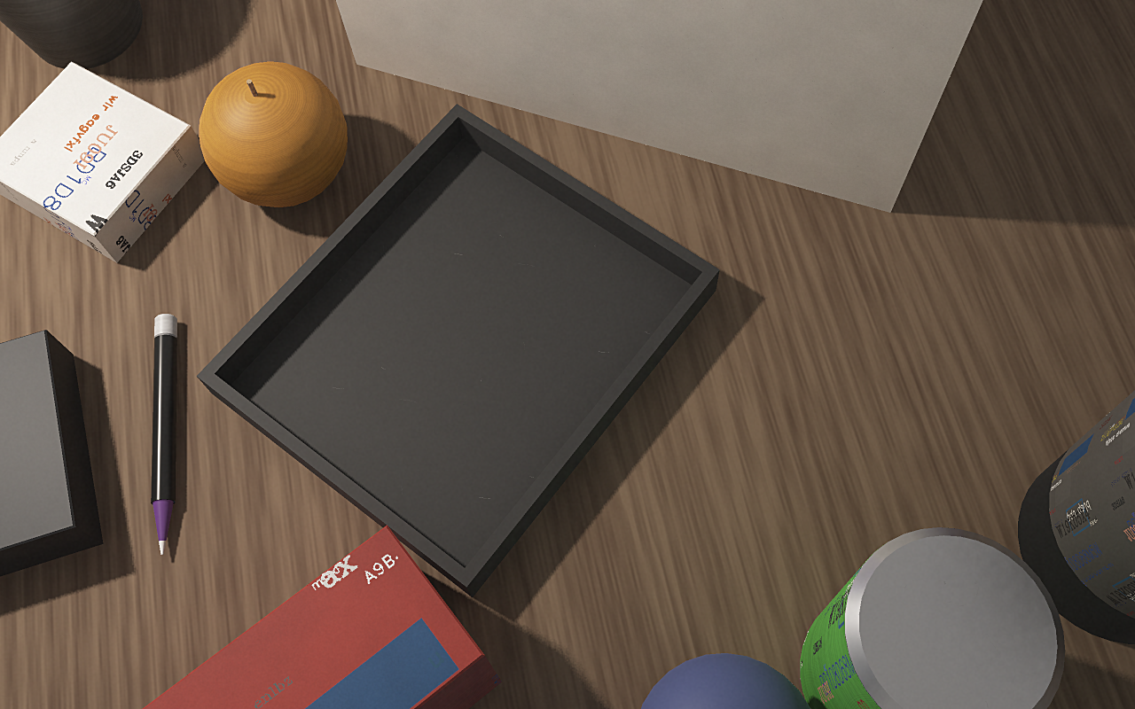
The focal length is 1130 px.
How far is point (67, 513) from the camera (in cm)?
49.3
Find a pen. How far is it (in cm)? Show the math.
Position in the image: (164, 424)
Endpoints: (162, 554), (165, 314)
Size in the image = √((165 - 162)² + (554 - 314)²) = 240 px
Real size ≈ 11.9 cm
Depth = focal length · real size / size in the image = 1130 · 11.9 / 240 = 56.0 cm
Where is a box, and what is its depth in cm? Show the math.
Position in the image: (96, 160)
Endpoints: (20, 116), (168, 202)
Size in the image = √((168 - 20)² + (202 - 116)²) = 171 px
Real size ≈ 8.7 cm
Depth = focal length · real size / size in the image = 1130 · 8.7 / 171 = 57.5 cm
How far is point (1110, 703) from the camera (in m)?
0.475
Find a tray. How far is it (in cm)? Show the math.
Position in the image: (462, 343)
Endpoints: (333, 487), (577, 180)
Size in the image = √((577 - 333)² + (487 - 180)²) = 392 px
Real size ≈ 19.2 cm
Depth = focal length · real size / size in the image = 1130 · 19.2 / 392 = 55.3 cm
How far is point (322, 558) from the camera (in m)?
0.512
